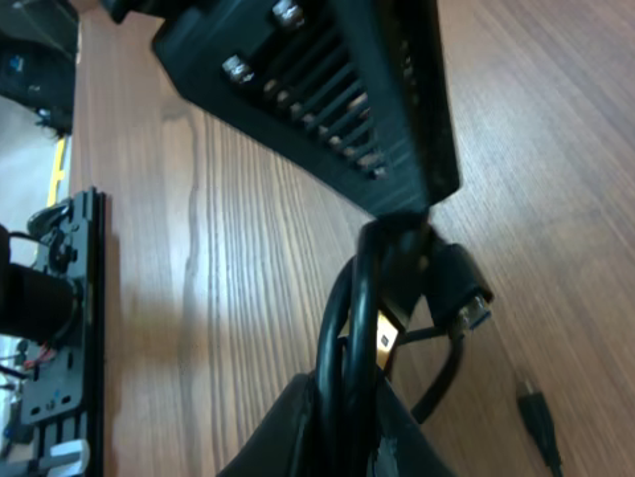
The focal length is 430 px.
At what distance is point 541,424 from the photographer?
0.873 ft

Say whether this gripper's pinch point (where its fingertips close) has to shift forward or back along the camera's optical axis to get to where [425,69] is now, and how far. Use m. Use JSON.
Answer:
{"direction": "forward", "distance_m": 0.045}

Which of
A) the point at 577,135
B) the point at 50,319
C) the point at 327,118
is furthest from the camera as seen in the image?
the point at 50,319

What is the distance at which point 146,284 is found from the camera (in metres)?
0.44

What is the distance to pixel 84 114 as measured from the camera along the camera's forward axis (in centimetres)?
60.1

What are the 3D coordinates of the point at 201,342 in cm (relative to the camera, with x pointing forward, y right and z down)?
(38.9, -10.2, 9.3)

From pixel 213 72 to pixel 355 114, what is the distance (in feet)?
0.13

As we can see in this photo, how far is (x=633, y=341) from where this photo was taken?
0.27m

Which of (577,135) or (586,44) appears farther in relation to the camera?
(586,44)

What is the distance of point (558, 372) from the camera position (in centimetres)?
27.6

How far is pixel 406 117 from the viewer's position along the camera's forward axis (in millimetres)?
107

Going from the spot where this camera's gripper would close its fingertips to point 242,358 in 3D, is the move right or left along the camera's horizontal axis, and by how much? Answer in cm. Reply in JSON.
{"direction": "left", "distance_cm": 6.8}

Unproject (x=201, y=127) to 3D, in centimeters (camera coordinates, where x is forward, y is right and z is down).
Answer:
(50.0, -13.2, -12.7)

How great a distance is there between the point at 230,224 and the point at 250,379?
5.95 inches

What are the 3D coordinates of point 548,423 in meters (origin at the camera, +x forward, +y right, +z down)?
(0.265, 0.148, 0.118)

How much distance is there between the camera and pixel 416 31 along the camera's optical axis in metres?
0.14

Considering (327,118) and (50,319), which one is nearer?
(327,118)

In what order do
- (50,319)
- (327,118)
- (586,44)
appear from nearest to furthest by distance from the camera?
1. (327,118)
2. (586,44)
3. (50,319)

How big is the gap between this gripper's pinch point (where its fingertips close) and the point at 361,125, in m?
0.07

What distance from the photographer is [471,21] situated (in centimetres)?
41.7

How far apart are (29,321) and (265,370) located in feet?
0.68

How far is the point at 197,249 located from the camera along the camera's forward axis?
1.416ft

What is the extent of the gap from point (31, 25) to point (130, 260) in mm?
2109

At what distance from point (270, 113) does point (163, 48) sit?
0.109 ft

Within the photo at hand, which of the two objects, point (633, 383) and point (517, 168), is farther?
point (517, 168)

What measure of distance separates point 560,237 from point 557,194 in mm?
37

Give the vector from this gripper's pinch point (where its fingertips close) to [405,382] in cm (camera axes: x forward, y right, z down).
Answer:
(21.5, 5.9, 7.0)
